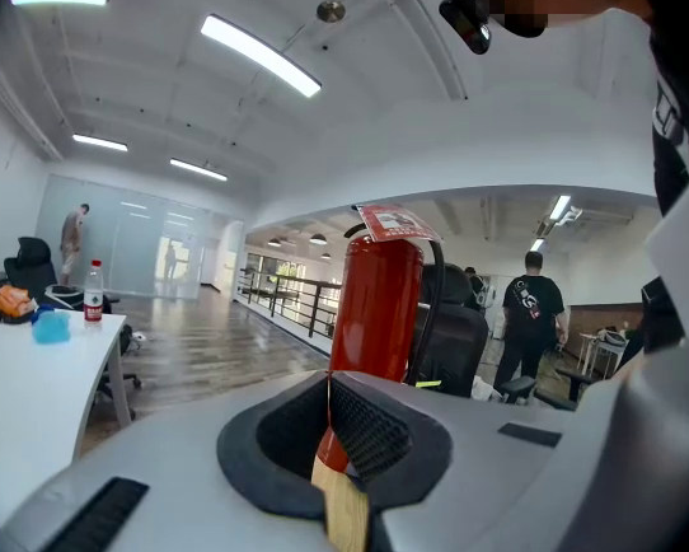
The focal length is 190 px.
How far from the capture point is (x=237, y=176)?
14.581ft

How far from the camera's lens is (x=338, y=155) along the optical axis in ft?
9.540

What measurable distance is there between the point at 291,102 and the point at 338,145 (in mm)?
1068

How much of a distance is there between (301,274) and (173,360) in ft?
13.891

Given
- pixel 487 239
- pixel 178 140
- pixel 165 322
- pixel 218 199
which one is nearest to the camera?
pixel 165 322

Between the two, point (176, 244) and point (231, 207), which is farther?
point (231, 207)

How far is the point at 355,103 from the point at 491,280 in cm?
570.8

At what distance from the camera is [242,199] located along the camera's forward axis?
468.8 centimetres

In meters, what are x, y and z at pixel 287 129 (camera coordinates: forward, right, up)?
(3.030, -1.024, 2.805)

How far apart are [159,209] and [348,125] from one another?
14.790 feet

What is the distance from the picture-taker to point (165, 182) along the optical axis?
318.0cm

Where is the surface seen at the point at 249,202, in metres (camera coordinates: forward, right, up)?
(4.850, -2.646, 2.090)

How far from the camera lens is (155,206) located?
10.225ft

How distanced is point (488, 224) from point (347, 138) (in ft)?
15.218

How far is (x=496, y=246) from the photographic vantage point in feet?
16.701

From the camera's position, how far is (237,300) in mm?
4794

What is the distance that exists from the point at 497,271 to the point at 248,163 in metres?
7.422

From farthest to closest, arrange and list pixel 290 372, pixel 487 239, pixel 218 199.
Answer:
pixel 487 239 → pixel 218 199 → pixel 290 372

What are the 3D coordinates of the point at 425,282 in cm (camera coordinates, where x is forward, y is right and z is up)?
(76.1, 33.1, -2.8)

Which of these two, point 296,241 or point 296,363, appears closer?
point 296,363

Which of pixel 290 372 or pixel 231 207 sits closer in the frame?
pixel 290 372

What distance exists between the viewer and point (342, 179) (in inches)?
110.58

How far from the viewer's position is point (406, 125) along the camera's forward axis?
2.161 meters
